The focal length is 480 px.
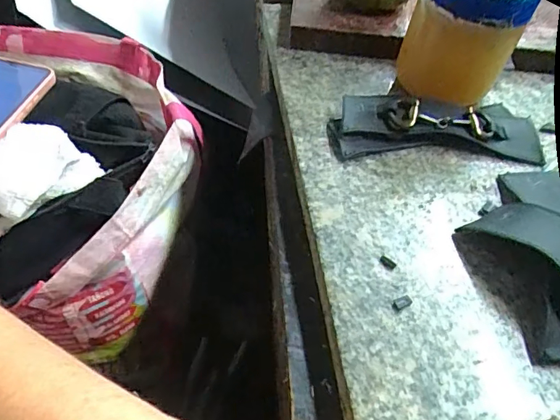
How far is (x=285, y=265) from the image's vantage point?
0.280 m

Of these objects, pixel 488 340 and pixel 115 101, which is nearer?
pixel 488 340

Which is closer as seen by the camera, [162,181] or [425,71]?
[425,71]

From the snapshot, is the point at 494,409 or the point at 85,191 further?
the point at 85,191

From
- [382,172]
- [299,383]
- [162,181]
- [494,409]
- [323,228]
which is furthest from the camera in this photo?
[162,181]

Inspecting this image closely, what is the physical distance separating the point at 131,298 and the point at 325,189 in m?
0.207

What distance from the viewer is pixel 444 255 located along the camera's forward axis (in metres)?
0.268

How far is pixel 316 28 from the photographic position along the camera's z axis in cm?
40.2

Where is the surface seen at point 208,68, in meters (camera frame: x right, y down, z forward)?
(-0.131, -0.260, 0.888)

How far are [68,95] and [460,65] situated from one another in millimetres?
334

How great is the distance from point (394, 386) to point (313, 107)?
0.208 meters

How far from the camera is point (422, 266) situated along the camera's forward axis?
261 mm

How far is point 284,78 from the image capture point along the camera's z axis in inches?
14.74

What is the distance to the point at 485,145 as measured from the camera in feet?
1.081

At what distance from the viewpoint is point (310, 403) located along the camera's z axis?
0.226m

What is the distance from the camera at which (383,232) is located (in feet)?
0.903

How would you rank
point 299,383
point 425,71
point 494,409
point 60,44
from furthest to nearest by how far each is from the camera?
point 60,44 > point 425,71 > point 299,383 > point 494,409

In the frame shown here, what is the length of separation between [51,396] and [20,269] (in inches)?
7.41

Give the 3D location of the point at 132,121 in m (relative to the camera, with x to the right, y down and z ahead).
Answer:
(-0.135, -0.081, 0.440)

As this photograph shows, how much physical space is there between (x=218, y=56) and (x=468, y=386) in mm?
787

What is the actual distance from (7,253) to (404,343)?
0.286 meters

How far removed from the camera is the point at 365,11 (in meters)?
0.421

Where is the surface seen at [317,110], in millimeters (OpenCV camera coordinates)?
(27, -72, 350)
